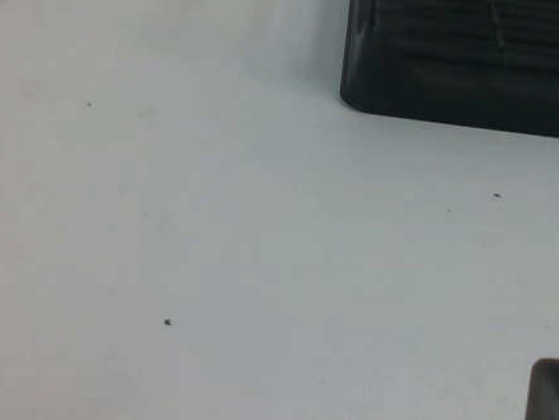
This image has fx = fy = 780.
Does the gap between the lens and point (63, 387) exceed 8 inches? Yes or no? Yes
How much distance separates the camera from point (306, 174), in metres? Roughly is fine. The depth is 0.35 metres.
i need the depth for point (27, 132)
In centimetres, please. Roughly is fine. Approximately 38 centimetres.
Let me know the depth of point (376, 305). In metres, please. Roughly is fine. Around 0.29 metres.
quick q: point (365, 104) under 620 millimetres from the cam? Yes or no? Yes
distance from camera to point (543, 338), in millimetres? 280 millimetres or so.
